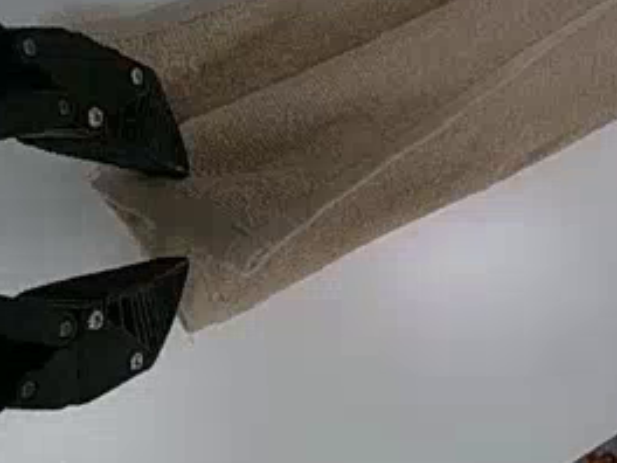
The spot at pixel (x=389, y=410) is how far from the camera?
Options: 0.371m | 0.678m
0.371m
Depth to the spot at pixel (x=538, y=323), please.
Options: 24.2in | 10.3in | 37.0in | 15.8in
15.8in
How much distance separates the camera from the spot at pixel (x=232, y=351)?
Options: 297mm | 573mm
297mm
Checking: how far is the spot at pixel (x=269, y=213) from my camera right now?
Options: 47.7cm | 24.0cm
24.0cm
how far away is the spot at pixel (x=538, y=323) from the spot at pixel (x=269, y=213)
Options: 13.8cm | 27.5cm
27.5cm
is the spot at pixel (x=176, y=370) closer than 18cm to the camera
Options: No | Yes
No
